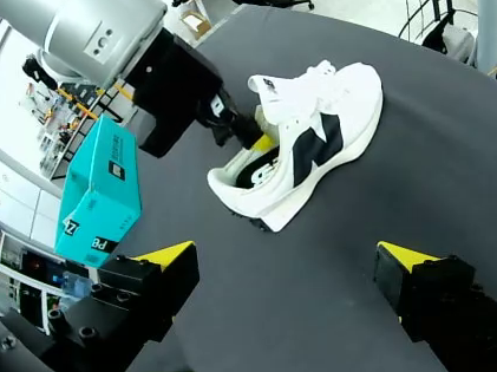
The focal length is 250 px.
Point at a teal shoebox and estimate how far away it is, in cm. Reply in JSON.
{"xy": [102, 206], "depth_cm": 45.1}
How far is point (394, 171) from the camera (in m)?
0.305
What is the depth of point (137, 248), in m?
0.477
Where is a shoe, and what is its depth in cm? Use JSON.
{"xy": [319, 116], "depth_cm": 31.2}
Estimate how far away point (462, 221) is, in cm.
23.1
